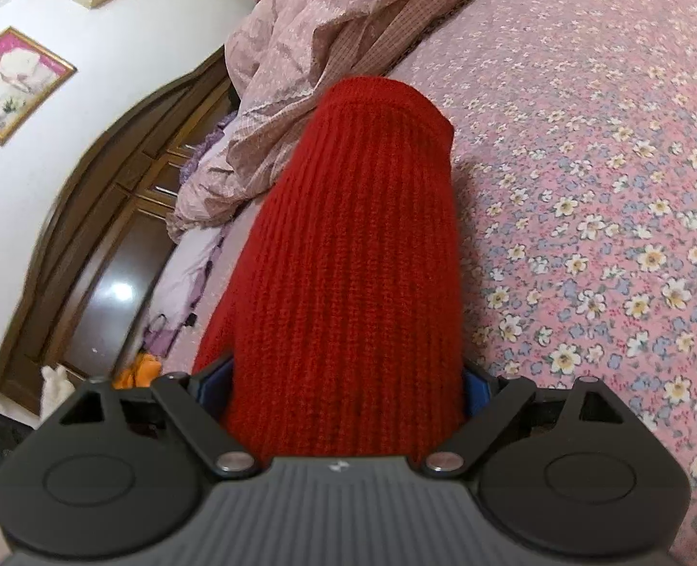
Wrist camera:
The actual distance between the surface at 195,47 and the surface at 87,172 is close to 1.047 metres.
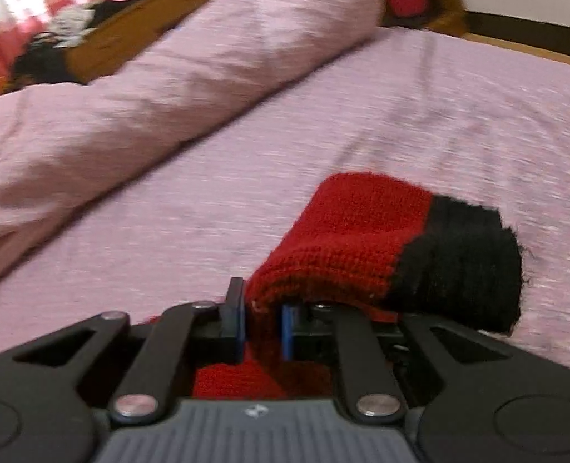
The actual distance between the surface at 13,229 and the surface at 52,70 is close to 1.742 metres.
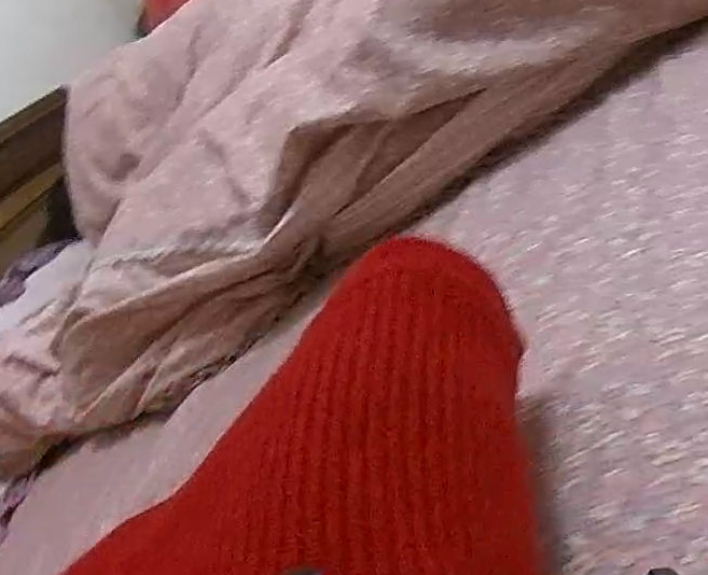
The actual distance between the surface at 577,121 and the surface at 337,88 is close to 0.191 metres.
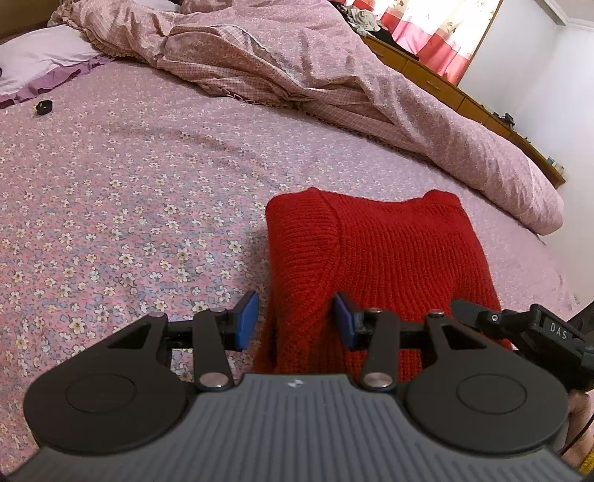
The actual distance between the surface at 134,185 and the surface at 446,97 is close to 2.478 metres.
